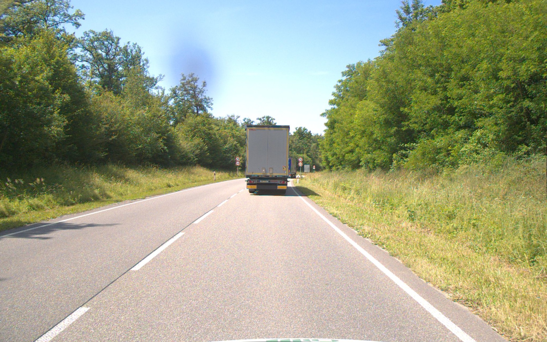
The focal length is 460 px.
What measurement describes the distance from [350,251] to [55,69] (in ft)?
93.4

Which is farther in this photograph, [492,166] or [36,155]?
[36,155]

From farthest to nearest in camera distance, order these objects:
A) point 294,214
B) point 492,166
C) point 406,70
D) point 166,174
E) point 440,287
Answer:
point 166,174, point 406,70, point 492,166, point 294,214, point 440,287

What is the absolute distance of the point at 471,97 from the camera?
856 inches

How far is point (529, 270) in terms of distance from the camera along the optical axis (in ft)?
23.6

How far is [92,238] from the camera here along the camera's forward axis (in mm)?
10141

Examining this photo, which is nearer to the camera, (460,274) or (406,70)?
(460,274)

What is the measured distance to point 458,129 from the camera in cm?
2384

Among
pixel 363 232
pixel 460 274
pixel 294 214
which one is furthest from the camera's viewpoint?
pixel 294 214

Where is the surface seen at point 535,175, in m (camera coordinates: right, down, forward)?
(8.27, 0.21, 14.78)

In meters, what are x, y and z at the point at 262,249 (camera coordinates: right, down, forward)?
(-0.29, 1.48, 8.79)

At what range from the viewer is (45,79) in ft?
85.3

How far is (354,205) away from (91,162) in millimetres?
23150

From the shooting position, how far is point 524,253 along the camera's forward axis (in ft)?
25.2

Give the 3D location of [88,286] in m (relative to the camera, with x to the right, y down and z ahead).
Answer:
(-2.46, 1.46, 5.96)

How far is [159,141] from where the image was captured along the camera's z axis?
165 ft

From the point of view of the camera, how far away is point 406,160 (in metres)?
28.7

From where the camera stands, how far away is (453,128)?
74.0 feet

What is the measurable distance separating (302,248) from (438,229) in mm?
4182

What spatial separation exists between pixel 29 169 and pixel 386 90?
21.9 metres

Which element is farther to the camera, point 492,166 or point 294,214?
point 492,166

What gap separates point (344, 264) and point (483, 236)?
131 inches

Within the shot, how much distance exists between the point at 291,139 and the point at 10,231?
56.7ft
